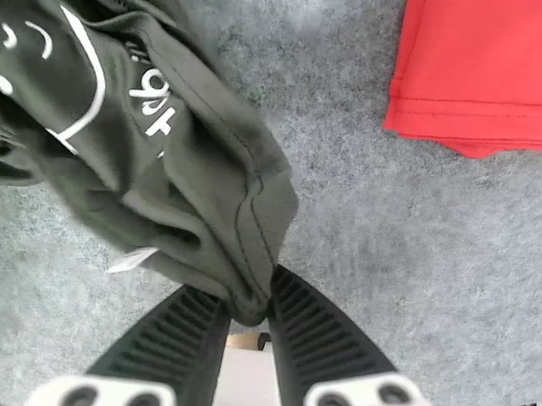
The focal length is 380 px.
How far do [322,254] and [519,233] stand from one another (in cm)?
12.4

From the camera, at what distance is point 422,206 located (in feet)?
0.767

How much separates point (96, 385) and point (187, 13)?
0.186 meters

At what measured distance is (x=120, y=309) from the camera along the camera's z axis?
0.256 meters

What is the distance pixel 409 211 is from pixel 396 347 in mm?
99

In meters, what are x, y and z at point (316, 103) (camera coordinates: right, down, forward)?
(0.021, -0.056, 0.215)

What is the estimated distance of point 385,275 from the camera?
0.248m

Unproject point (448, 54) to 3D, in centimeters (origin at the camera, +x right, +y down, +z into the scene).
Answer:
(8.2, -7.3, 18.7)

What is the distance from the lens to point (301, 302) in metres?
0.111

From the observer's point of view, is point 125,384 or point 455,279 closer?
point 125,384

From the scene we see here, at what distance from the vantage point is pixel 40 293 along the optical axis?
252 mm

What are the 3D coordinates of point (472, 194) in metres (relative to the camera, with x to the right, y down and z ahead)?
(0.116, -0.005, 0.232)

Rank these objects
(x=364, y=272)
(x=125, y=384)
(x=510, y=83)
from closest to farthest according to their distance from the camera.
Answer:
(x=125, y=384)
(x=510, y=83)
(x=364, y=272)

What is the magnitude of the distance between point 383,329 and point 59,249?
217 millimetres

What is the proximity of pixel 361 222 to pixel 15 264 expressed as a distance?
222 mm

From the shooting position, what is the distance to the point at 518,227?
0.783ft

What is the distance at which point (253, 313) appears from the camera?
0.392ft

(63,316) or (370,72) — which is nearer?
(370,72)

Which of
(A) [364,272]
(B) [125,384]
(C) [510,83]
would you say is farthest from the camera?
(A) [364,272]

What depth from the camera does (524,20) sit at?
0.607 ft

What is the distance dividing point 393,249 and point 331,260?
0.129 feet

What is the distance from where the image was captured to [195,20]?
0.202 meters

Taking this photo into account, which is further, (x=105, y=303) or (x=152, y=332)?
(x=105, y=303)
